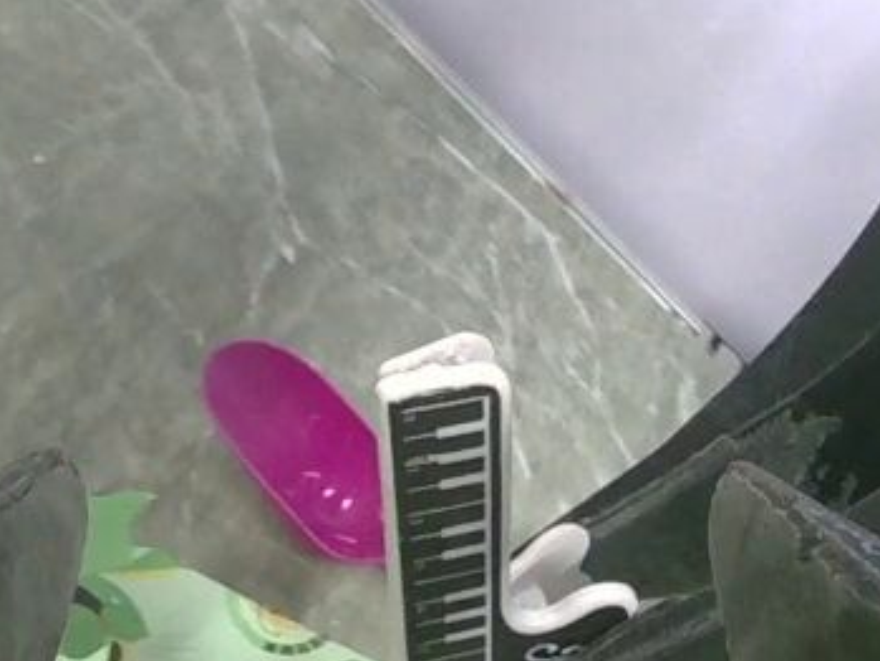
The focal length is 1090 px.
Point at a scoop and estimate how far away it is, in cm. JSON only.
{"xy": [296, 432], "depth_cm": 49.2}
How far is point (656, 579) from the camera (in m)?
0.214
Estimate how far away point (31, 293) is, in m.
0.498
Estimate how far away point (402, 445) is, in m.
0.158
